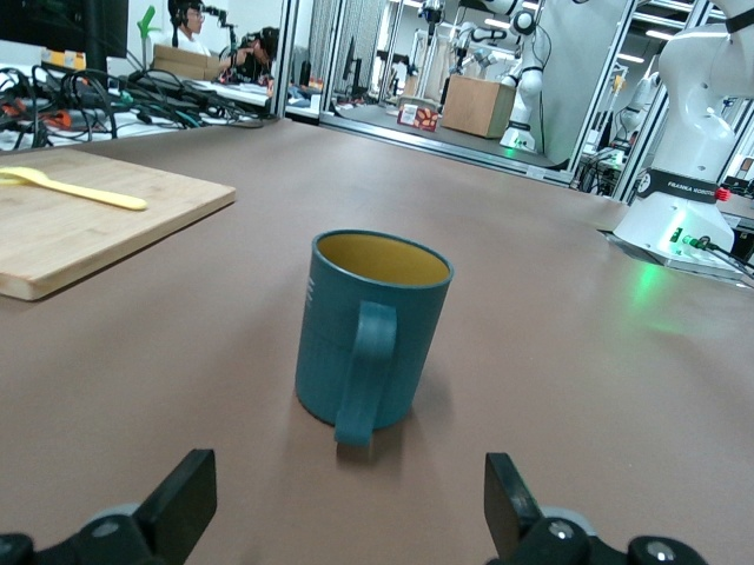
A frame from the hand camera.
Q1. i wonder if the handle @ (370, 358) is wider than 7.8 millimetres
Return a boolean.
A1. true

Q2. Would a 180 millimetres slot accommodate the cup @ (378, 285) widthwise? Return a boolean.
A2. true

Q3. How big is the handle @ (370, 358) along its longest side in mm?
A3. 73 millimetres

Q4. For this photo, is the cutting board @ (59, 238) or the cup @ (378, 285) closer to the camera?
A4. the cup

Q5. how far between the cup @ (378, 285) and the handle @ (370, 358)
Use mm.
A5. 36 millimetres

